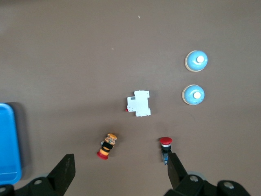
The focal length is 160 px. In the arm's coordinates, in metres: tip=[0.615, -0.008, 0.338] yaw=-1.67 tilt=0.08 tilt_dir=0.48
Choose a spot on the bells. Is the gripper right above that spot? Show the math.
Bells: pixel (193, 95)
Spot straight below the gripper: (131, 111)
Offset right in the picture ~ 0.184 m
Offset up in the picture ~ 0.051 m
Picture right, in the arm's axes = (cos(yaw), sin(yaw)) = (cos(-1.67), sin(-1.67)) = (-0.099, -0.995)
Picture up, in the arm's axes = (-sin(yaw), cos(yaw)) = (0.995, -0.099)
Move = offset right * picture right + offset up * picture up = 0.184 * (-0.099, -0.995) + 0.051 * (0.995, -0.099) = (0.033, -0.188) m
New position = tip + move = (0.615, -0.008) + (0.033, -0.188) = (0.648, -0.196) m
Distance to move = sqrt(0.033**2 + (-0.188)**2) = 0.191 m
Lined up (within 0.02 m)? 0.191 >= 0.02, so no
